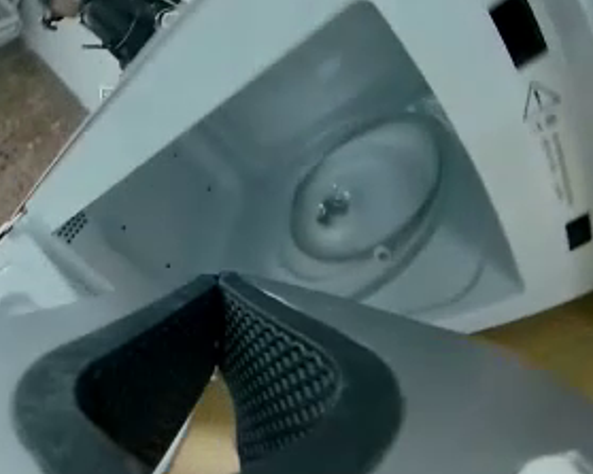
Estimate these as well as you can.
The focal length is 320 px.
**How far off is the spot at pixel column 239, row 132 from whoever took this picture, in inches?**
16.9 in

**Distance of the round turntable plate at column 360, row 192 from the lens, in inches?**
12.5 in

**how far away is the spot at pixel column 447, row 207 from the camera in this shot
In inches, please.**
9.4 in

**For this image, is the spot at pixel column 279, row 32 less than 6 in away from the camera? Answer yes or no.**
yes

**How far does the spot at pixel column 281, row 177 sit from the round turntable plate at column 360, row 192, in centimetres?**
14.5 cm

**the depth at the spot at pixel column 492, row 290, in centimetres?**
18.4 cm

